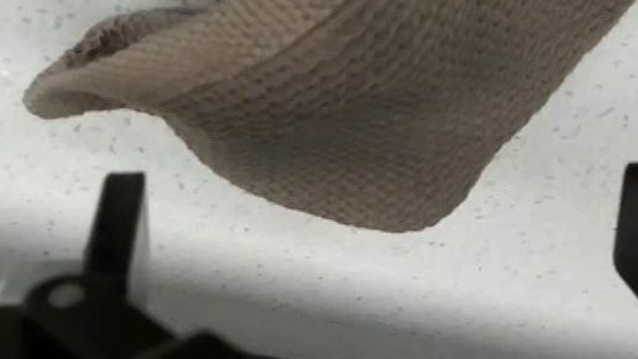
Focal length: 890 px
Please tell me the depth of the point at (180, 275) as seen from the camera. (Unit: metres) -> 0.401 m
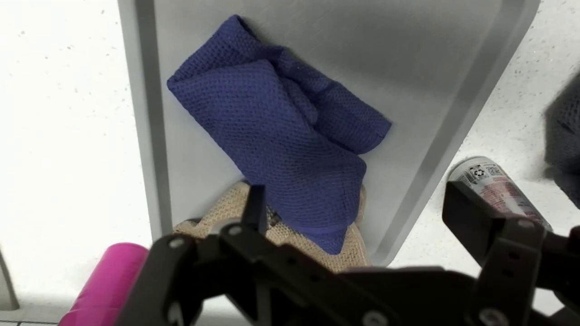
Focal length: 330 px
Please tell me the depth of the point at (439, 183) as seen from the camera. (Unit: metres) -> 0.357 m
